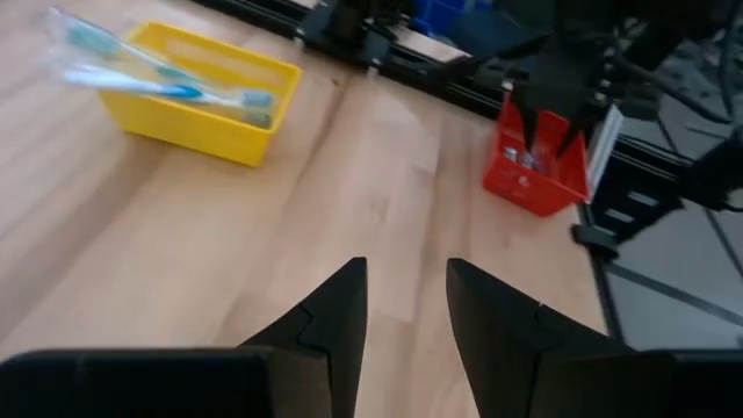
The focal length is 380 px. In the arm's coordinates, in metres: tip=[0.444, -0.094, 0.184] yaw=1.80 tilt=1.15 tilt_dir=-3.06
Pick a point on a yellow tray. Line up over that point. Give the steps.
Yellow tray: at (156, 117)
Where the gripper would land: below the picture
Gap right in the picture ~ -0.160 m
Gap up in the picture ~ 0.213 m
Picture right, in the arm's axes = (cos(yaw), sin(yaw)) = (cos(1.80), sin(1.80)) = (-0.227, 0.974)
Picture up, in the arm's axes = (-sin(yaw), cos(yaw)) = (-0.974, -0.227)
Move = gap right * picture right + gap up * picture up = -0.160 * (-0.227, 0.974) + 0.213 * (-0.974, -0.227) = (-0.171, -0.204) m
New position = tip + move = (0.444, -0.094) + (-0.171, -0.204) = (0.273, -0.298) m
Distance to move = sqrt((-0.171)**2 + (-0.204)**2) = 0.266 m
Lined up already (within 0.02 m)? 0.266 >= 0.02, so no
